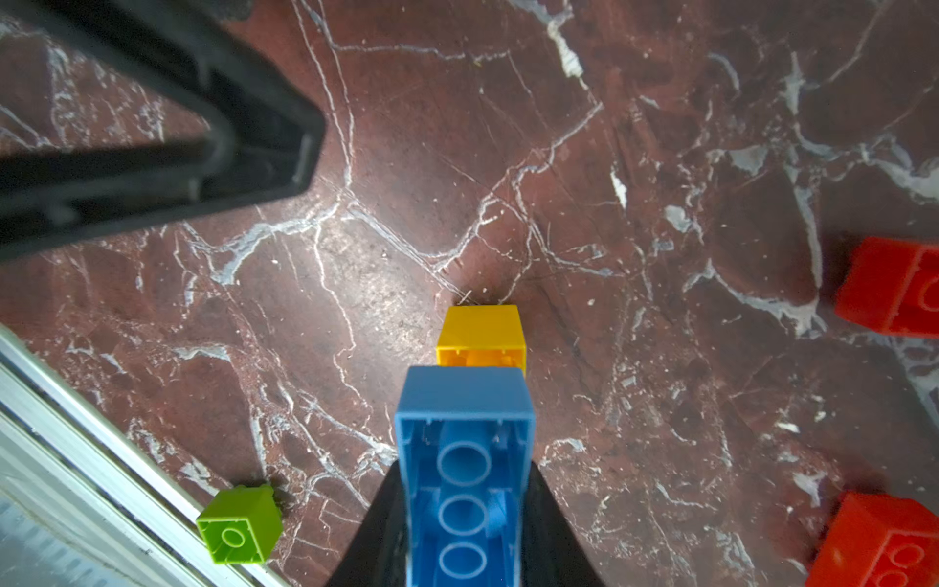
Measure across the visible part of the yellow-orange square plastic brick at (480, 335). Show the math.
Physical size ≈ 3.2 cm
Edges: (441, 331), (525, 340)
Apparent size = √((525 - 441)² + (340 - 331)²) = 84 px
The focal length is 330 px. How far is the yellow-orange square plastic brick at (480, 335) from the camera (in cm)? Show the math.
Distance from the camera = focal length × physical size / apparent size = 330 × 3.2 / 84 = 12.6 cm
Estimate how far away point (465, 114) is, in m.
0.134
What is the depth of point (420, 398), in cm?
7.7
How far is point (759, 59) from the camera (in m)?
0.121
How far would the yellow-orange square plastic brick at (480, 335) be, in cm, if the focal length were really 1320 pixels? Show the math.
Distance from the camera = focal length × physical size / apparent size = 1320 × 3.2 / 84 = 50.3 cm
